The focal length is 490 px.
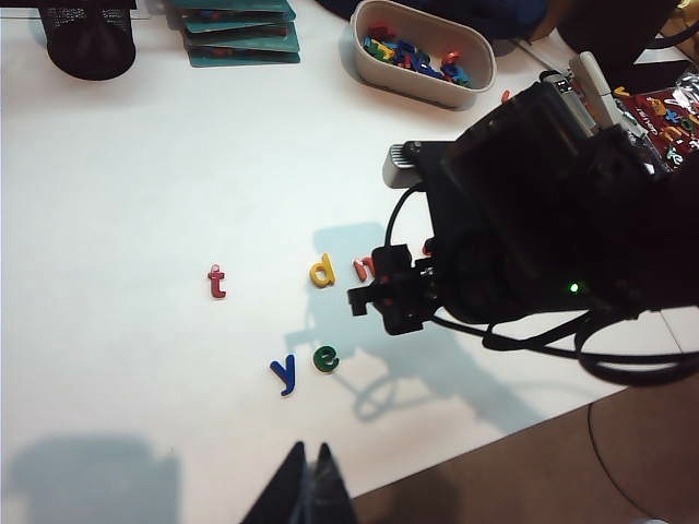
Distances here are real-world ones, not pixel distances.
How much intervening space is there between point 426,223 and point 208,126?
0.261 meters

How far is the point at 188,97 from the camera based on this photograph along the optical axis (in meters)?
0.540

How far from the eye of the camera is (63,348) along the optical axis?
0.404 meters

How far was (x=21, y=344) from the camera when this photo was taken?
1.300 ft

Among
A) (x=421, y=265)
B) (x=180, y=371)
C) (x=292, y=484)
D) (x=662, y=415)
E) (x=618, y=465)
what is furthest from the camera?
(x=662, y=415)

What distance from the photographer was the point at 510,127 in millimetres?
211

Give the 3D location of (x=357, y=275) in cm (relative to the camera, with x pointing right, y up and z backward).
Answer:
(-0.1, -1.2, -51.0)

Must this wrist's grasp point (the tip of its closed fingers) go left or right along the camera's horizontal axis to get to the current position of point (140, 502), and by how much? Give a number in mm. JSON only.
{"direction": "left", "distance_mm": 155}

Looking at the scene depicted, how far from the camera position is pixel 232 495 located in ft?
1.296

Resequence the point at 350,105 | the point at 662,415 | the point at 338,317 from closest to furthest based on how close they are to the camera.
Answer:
the point at 338,317, the point at 350,105, the point at 662,415

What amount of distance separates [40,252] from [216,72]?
10.75 inches

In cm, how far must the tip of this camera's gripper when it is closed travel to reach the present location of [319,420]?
35.9

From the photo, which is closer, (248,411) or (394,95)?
(248,411)

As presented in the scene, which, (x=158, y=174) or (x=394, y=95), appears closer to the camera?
(x=158, y=174)

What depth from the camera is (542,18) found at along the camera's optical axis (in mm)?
683

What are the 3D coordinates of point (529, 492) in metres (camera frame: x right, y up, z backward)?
(0.415, -0.560, -1.217)

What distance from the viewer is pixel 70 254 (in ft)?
1.431

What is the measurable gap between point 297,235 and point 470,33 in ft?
1.215

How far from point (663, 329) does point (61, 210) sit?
0.664m

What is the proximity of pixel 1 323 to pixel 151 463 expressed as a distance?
0.165m

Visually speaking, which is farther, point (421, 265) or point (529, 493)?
point (529, 493)

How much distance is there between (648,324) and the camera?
0.596 m

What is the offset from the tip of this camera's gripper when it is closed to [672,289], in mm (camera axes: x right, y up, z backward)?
(133, 28, -102)

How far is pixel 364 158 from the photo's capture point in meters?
0.577

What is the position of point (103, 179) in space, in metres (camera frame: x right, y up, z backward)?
(-0.243, 0.080, -0.474)

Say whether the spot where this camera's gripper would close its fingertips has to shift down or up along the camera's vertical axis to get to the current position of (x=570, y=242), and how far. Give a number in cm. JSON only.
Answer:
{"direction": "up", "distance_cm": 4.7}

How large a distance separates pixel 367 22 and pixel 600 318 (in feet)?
1.702
